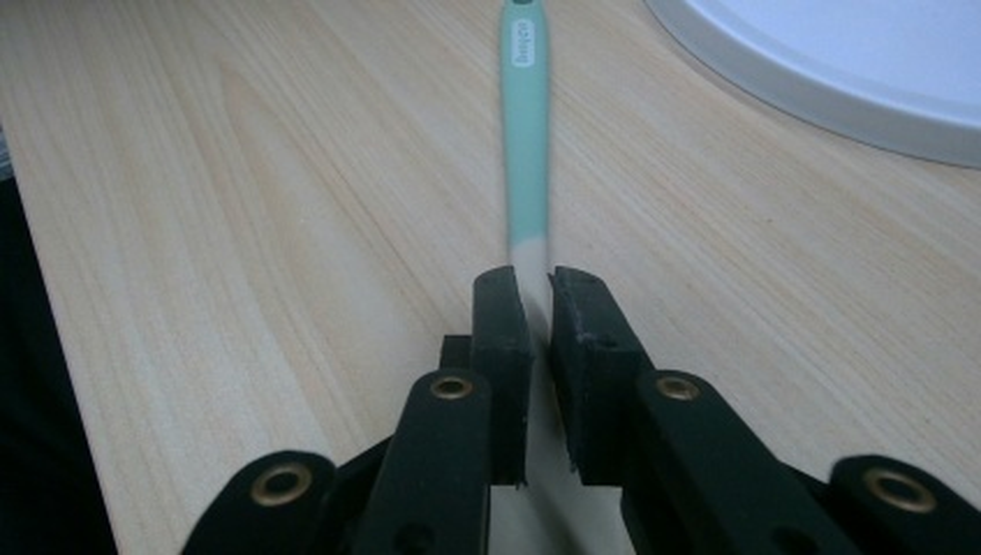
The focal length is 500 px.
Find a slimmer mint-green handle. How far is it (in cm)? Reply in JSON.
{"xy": [517, 45], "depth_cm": 16.2}
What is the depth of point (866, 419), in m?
0.11
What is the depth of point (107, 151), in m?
0.15
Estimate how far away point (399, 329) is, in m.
0.12
